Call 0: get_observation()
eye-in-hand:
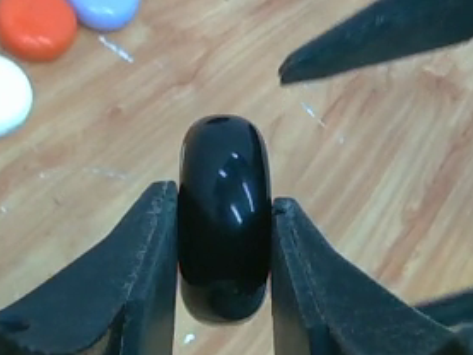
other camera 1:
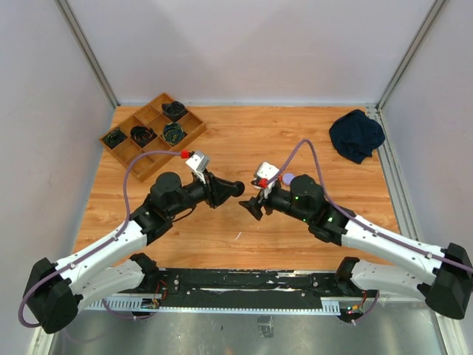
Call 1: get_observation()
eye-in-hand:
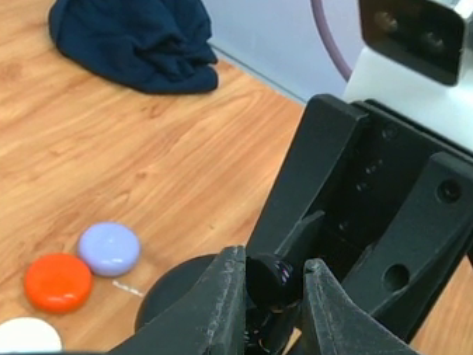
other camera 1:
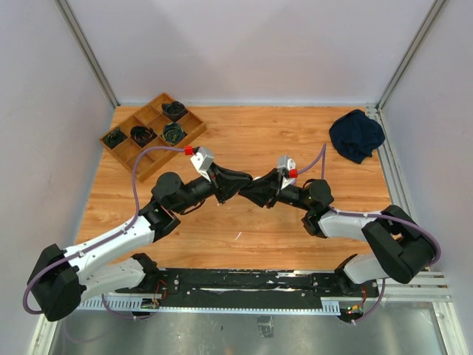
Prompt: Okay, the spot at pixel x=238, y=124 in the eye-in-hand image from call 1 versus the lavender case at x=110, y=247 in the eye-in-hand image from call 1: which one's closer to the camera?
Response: the lavender case at x=110, y=247 in the eye-in-hand image from call 1

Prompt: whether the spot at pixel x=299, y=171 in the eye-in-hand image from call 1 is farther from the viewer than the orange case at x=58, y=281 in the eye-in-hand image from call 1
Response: no

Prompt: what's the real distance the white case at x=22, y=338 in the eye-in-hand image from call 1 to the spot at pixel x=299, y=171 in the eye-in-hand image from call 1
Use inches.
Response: approx. 10.5 in

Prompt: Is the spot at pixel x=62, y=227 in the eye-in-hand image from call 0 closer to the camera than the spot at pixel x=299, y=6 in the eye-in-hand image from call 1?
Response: yes

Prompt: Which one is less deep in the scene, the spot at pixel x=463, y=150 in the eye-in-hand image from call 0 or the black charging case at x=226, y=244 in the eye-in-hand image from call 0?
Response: the black charging case at x=226, y=244 in the eye-in-hand image from call 0

